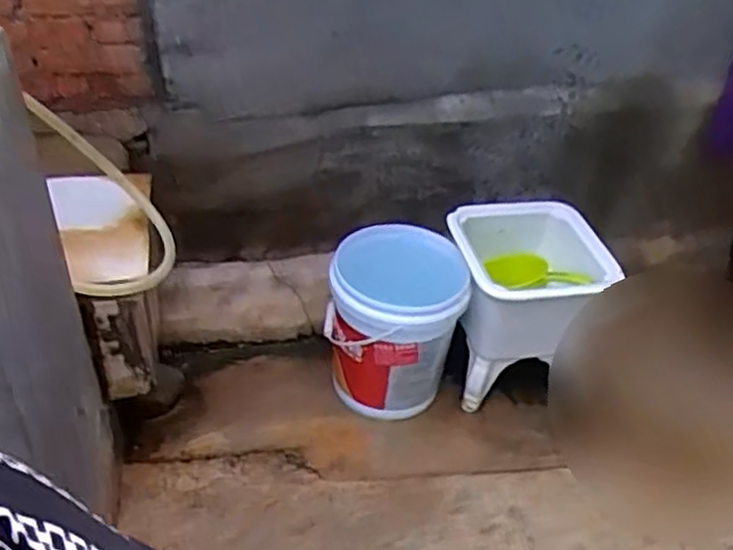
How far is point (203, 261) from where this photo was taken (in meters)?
2.094

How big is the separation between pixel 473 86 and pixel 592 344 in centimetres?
76.3

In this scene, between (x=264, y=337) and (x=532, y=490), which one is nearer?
(x=532, y=490)

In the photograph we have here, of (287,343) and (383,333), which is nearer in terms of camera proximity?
(383,333)

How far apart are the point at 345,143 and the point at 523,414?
33.72 inches

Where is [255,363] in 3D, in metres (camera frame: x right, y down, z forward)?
(-0.304, 0.244, 2.067)

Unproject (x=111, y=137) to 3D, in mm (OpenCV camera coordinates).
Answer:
(-659, -356, 1950)

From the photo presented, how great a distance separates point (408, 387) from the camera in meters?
1.851

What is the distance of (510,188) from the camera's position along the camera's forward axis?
2.228m

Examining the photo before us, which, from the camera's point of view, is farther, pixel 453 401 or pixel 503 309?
pixel 453 401

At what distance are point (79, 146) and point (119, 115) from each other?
0.366 meters

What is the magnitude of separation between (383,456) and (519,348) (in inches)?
16.50

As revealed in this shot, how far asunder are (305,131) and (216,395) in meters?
0.757

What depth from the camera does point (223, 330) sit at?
81.34 inches

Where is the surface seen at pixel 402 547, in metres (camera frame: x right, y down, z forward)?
(0.077, 0.578, 1.597)

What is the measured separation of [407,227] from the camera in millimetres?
1941

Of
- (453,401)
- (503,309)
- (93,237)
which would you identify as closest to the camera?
(93,237)

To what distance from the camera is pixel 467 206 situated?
1948 mm

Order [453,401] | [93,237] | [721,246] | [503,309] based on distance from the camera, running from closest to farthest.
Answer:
[93,237], [503,309], [453,401], [721,246]

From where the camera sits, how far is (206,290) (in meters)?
2.047

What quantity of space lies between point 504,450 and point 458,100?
0.961 meters

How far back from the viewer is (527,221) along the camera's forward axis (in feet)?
6.333

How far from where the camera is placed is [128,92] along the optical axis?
195.7 cm
